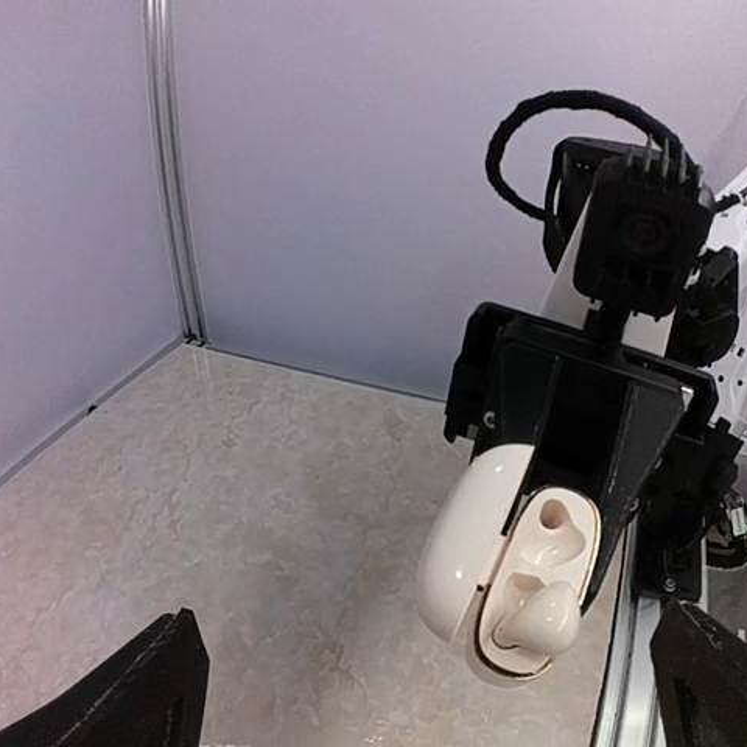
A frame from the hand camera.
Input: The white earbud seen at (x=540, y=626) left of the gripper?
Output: no
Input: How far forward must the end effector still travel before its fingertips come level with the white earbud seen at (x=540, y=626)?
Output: 1.1 cm
